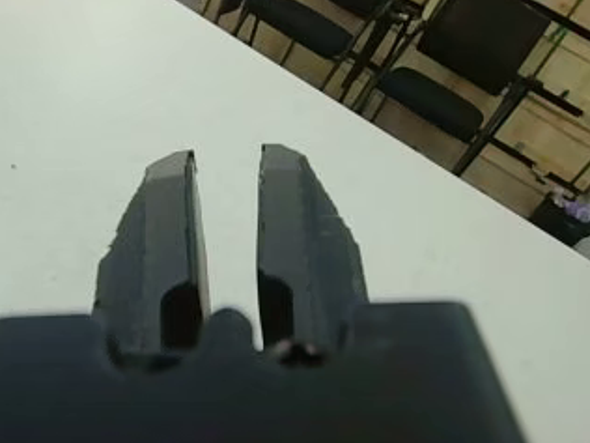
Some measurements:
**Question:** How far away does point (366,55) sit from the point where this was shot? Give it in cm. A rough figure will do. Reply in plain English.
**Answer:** About 260cm from the camera.

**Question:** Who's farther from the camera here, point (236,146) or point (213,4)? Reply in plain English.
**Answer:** Point (213,4) is the more distant one.

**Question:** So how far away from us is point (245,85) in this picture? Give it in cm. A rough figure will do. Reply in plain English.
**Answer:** Around 55cm.

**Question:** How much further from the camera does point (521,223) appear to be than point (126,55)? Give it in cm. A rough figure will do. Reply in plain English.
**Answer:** Just about 14cm.

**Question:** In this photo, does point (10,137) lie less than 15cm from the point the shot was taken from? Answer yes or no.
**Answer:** No.

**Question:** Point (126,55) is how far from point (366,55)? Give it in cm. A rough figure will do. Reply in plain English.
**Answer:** Just about 228cm.

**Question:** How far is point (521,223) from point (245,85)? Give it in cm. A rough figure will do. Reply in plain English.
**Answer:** Just about 32cm.

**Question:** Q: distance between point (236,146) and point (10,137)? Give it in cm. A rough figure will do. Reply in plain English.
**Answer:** My estimate is 18cm.

